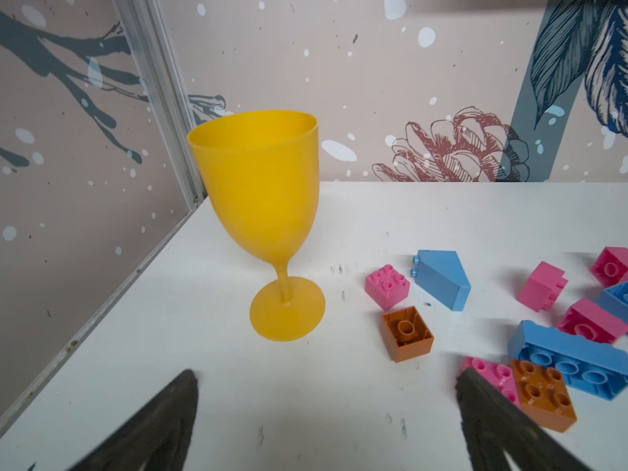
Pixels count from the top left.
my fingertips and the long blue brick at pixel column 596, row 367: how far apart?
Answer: Looks like 8.4 inches.
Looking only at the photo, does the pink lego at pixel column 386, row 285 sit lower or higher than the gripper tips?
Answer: In the photo, the pink lego at pixel column 386, row 285 appears higher than the gripper tips.
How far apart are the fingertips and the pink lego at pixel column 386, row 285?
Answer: Around 6.8 inches, I'd say.
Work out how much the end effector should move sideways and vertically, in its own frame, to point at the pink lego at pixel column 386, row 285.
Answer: You'd move 2.4 inches right and 2.9 inches down.
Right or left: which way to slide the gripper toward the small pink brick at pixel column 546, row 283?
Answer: Right!
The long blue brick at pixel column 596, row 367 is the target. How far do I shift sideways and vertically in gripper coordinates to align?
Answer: Move 7.5 inches right and 3.0 inches down.
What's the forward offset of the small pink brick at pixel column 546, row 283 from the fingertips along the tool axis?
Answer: Looks like 5.1 inches.
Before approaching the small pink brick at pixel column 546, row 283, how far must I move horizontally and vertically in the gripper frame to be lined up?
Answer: You'd move 7.9 inches right and 2.3 inches down.
